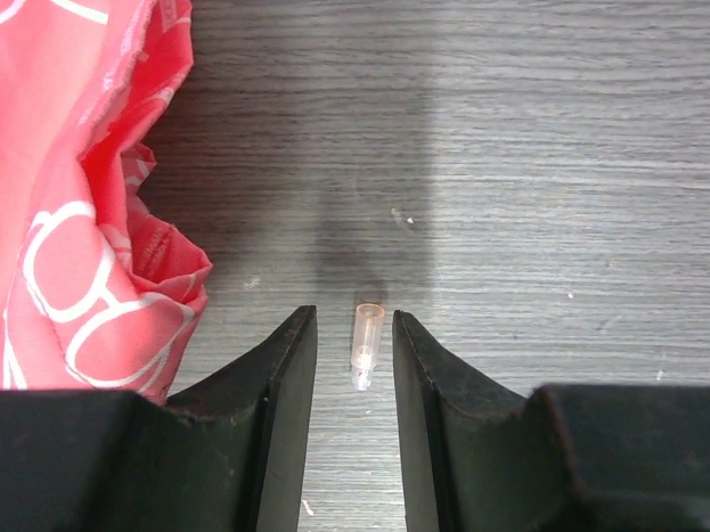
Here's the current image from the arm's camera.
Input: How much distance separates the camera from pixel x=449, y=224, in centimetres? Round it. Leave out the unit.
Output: 15
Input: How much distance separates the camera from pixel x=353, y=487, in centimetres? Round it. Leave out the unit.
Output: 20
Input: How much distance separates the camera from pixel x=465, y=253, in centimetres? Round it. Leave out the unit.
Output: 15
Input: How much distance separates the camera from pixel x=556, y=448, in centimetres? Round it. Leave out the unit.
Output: 3
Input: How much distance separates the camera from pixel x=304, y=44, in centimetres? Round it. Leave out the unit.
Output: 13
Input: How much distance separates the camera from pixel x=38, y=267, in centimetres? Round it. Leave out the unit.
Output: 7
